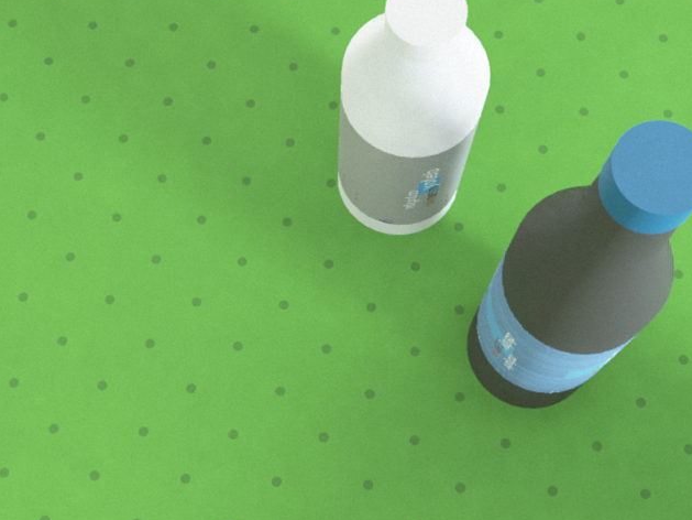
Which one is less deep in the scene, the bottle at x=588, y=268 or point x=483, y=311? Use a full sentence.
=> Depth-wise, of the bottle at x=588, y=268 and point x=483, y=311, the nearer is the bottle at x=588, y=268.
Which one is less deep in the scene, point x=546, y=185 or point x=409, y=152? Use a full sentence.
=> Depth-wise, of point x=546, y=185 and point x=409, y=152, the nearer is point x=409, y=152.
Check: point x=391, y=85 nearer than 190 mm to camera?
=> No
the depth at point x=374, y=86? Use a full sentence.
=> The estimated depth of point x=374, y=86 from the camera is 462 mm.
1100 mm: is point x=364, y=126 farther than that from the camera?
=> No
